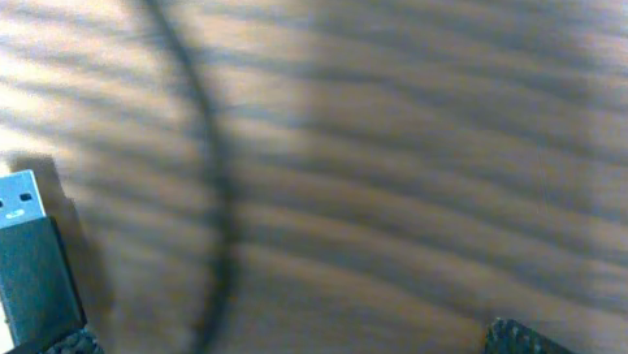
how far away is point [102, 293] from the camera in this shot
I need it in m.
approx. 0.102 meters
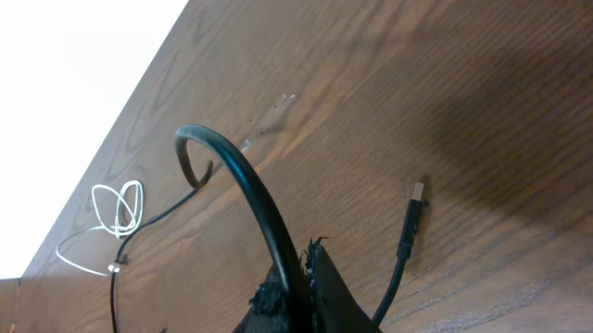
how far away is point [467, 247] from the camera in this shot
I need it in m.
approx. 0.166 meters
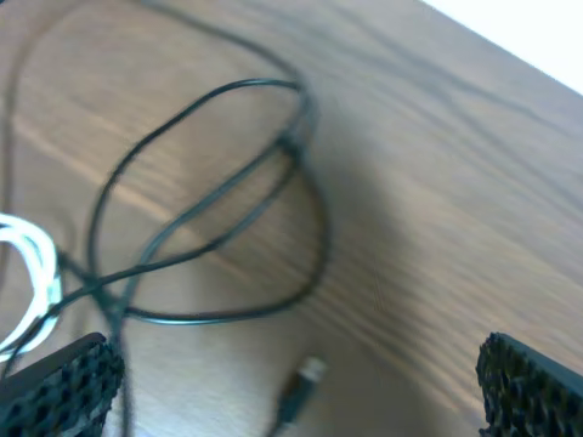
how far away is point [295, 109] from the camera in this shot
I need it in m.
approx. 0.329 meters
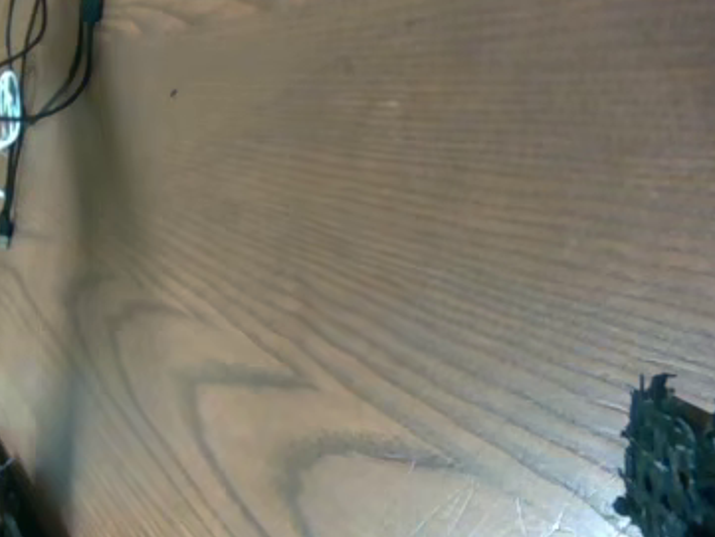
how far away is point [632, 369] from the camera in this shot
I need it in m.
approx. 0.194 meters
